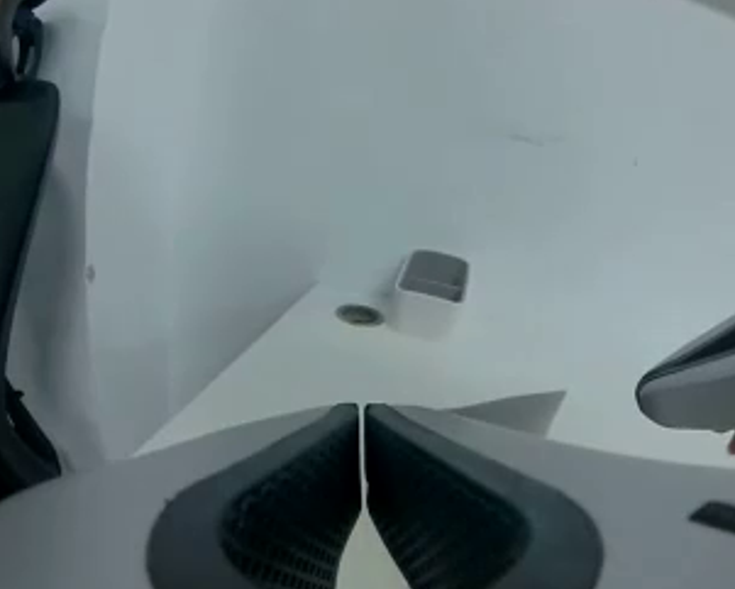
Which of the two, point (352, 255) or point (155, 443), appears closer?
point (155, 443)

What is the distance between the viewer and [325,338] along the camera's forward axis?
44.1 cm

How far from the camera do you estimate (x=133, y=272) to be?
560 millimetres

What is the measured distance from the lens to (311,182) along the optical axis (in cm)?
55.7

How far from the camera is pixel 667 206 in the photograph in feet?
1.52

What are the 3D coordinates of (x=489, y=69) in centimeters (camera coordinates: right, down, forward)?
(17.9, -31.7, 45.1)

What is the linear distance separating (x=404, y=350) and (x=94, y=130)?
505mm

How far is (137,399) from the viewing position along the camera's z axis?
2.122 ft

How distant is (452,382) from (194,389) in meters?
0.59

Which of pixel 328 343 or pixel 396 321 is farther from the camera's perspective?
pixel 396 321

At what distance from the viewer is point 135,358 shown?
619 mm

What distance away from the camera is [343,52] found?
0.48 metres

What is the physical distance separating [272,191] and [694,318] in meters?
0.74

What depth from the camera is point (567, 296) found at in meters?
0.54

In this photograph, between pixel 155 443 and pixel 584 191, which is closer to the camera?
pixel 155 443

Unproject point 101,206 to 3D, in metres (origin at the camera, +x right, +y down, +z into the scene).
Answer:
(-0.390, -0.116, 0.458)

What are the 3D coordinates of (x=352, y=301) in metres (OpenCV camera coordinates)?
(-0.022, 0.011, 0.552)

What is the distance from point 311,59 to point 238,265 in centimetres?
36.9

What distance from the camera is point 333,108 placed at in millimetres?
511

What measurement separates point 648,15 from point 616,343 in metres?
0.52

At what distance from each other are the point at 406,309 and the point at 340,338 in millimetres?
91
